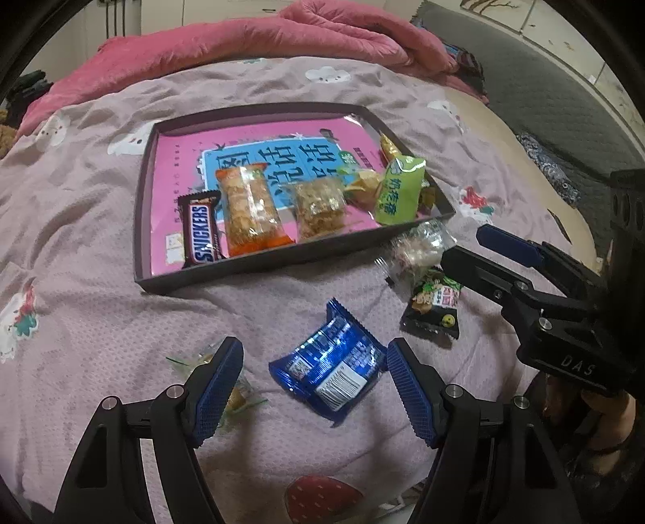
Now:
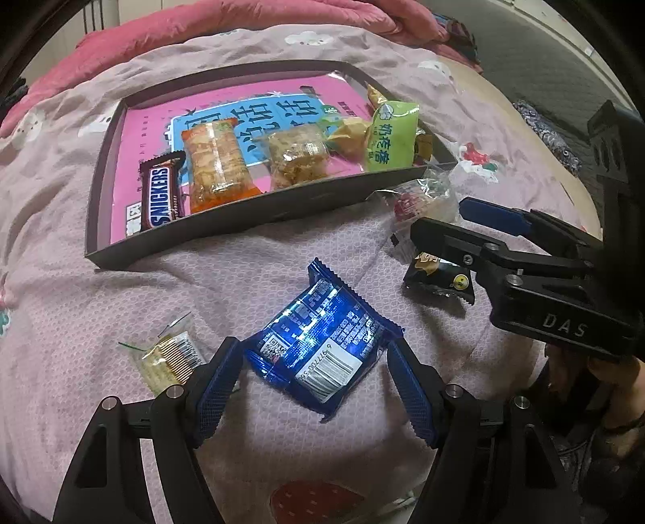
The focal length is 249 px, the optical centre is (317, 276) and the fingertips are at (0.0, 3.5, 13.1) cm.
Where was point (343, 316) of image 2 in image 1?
[353, 345]
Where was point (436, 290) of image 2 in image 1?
[427, 326]
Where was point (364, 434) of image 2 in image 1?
[366, 438]
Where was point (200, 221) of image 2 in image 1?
[240, 262]
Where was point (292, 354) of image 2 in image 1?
[314, 372]
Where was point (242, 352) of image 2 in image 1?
[270, 368]
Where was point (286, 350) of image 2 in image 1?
[309, 370]
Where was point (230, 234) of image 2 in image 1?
[263, 273]
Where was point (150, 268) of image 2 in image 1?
[193, 296]
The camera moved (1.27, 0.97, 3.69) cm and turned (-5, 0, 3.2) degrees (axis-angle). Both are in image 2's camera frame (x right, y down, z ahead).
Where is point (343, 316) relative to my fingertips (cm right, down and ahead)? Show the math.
In image 1: (353, 345)
Lens distortion: too large to triangulate
Estimated depth ≈ 12.7 cm
Right of the camera = (x − centre x) × depth / focal length = (343 − 317) × 12.7 / 249 = 1.3 cm
Down from the camera = (y − centre y) × depth / focal length = (316 − 276) × 12.7 / 249 = 2.0 cm
From the fingertips = (right, down, depth) − fingertips = (1.3, 2.0, 12.7) − (0.0, 3.5, 13.1) = (1.3, -1.5, -0.4) cm
Between the fingers? maybe
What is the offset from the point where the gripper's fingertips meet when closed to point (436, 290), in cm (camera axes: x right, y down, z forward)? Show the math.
In image 1: (427, 326)
Lens distortion: small
Without the rotation = (427, 326) rotated by (5, 0, -3.2) degrees = (428, 298)
Disparity in x = 428 − 436 = -8 px, too small to triangulate
Estimated depth ≈ 15.0 cm
Right of the camera ≈ 7.8 cm
Down from the camera ≈ 0.9 cm
From the fingertips = (right, down, depth) − fingertips = (7.8, 0.9, 15.0) − (0.0, 3.5, 13.1) = (7.8, -2.6, 1.9) cm
Between the fingers? no
